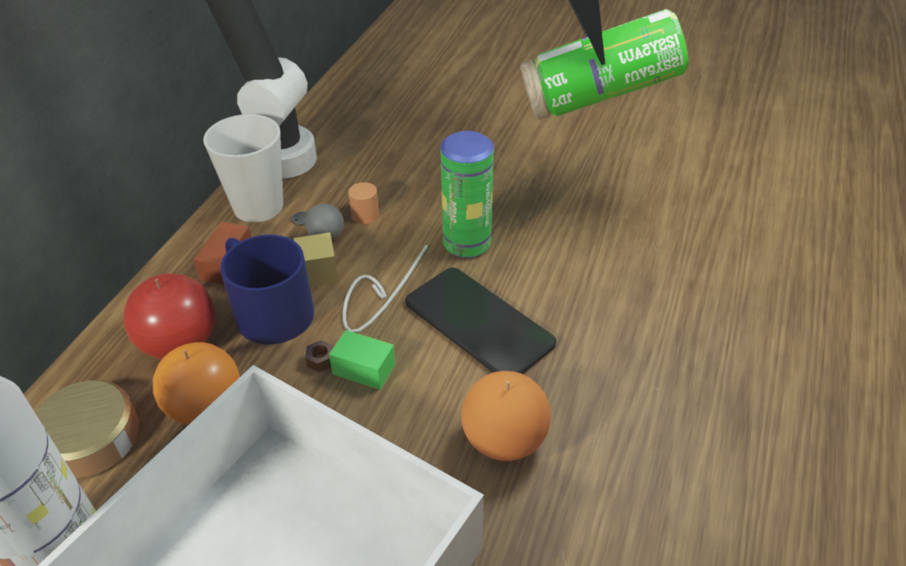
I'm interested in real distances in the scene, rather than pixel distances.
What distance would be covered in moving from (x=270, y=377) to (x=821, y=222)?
64.2 centimetres

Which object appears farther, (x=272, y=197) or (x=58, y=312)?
(x=58, y=312)

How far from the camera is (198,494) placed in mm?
663

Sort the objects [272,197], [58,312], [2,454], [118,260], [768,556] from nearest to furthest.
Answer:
[2,454] < [768,556] < [272,197] < [58,312] < [118,260]

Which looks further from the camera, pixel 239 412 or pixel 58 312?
pixel 58 312

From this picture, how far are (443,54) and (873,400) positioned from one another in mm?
763

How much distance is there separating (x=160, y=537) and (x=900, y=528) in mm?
592

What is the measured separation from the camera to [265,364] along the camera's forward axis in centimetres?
77.3

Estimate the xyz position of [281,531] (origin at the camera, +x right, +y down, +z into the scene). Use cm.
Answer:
(-13.8, 19.9, 64.4)

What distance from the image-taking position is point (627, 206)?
940 mm

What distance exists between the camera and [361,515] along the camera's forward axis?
653 millimetres

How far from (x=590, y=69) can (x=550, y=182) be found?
22.5 cm

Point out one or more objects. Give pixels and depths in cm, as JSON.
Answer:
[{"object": "can", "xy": [90, 425], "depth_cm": 68.2}, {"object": "jar", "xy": [622, 73], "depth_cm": 76.4}]

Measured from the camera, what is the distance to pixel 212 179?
1.508 metres

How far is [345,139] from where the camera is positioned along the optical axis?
3.435 feet

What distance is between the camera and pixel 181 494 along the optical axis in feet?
2.109

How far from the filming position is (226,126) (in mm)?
904

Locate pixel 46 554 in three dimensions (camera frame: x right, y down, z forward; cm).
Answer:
(-28.2, 18.8, 55.6)
